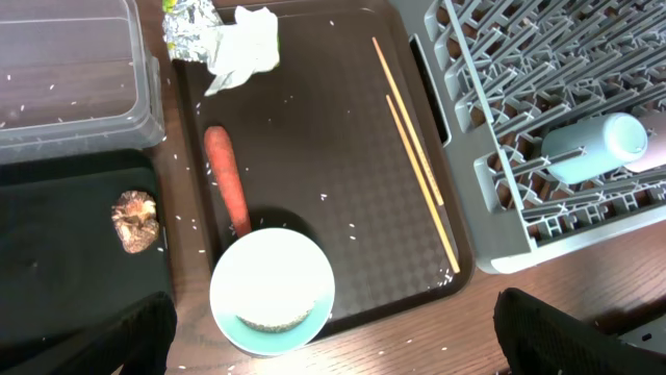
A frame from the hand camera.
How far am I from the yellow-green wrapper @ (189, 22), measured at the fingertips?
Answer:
The gap from the gripper tips to the yellow-green wrapper @ (189, 22) is around 14.8 in.
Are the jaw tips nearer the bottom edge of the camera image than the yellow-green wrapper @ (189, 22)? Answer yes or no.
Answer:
Yes.
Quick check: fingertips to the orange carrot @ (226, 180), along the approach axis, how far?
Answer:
Looking down the gripper's axis, the fingertips are behind the orange carrot @ (226, 180) by 10.2 in.
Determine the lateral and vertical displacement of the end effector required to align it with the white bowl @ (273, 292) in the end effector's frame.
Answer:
Aligning the claw with the white bowl @ (273, 292) in the gripper's frame takes 2.6 in to the left and 7.4 in down.
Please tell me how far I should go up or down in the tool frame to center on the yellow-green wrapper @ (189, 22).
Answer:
The TCP, moving up or down in the gripper frame to center on the yellow-green wrapper @ (189, 22), needs to go 2.9 in up.
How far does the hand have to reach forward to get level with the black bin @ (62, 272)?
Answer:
The along-axis distance from the fingertips to the black bin @ (62, 272) works out to 7.6 in.
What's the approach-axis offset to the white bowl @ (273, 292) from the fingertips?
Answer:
Measured along the approach axis, the fingertips are short of the white bowl @ (273, 292) by 8.1 in.
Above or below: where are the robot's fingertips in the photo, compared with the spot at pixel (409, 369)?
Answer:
The robot's fingertips appear above the spot at pixel (409, 369) in the photo.
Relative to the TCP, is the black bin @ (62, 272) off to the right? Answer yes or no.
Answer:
no
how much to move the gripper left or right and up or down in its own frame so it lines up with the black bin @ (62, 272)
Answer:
In the gripper frame, pointing the fingers straight at the black bin @ (62, 272) calls for a shift of 10.8 in to the left and 6.0 in down.
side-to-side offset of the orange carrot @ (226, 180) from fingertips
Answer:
The lateral shift required before the jaws line up with the orange carrot @ (226, 180) is 4.6 in to the left.
